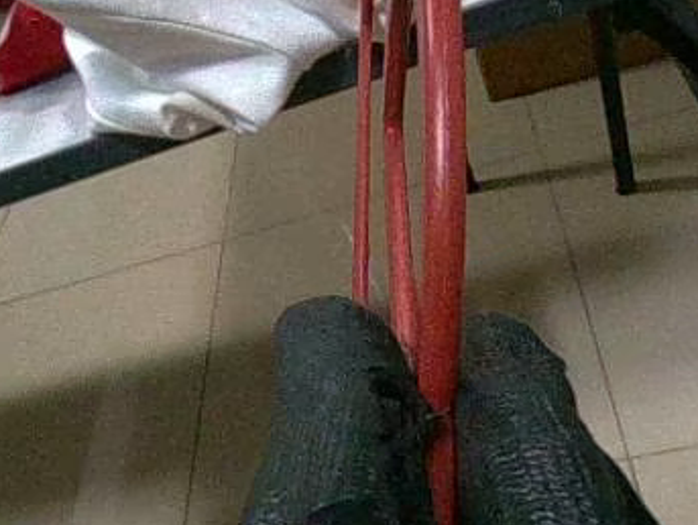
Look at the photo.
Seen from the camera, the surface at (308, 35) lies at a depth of 10 in.
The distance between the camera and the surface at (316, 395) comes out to 3 in.
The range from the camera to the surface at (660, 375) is 36 in.
